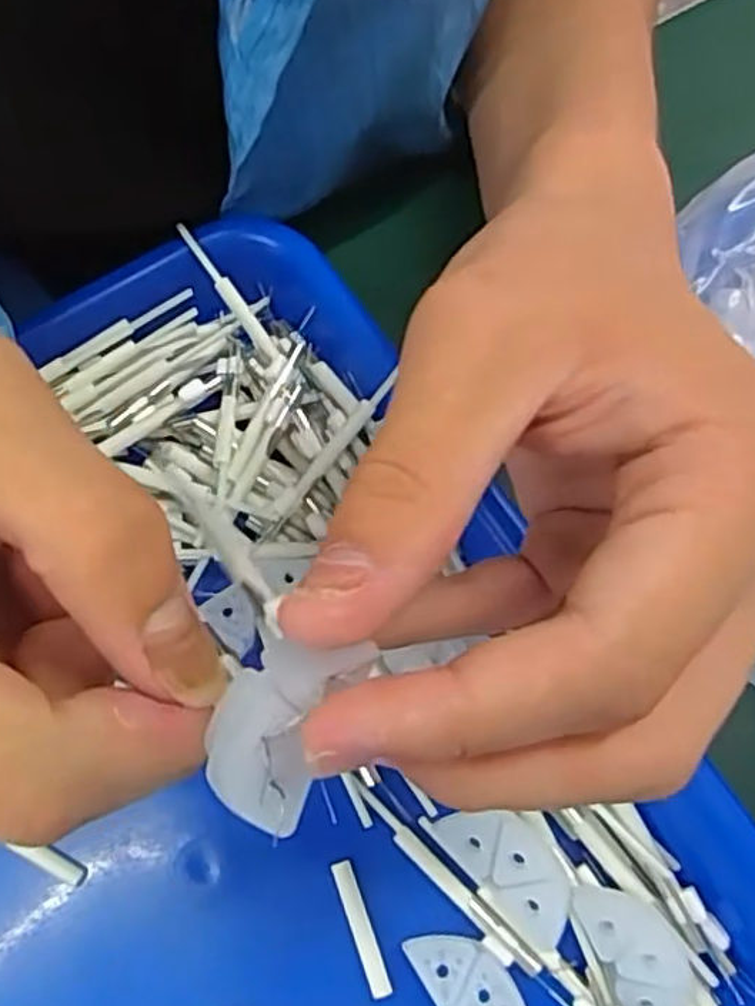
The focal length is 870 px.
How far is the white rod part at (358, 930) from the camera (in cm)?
22.8
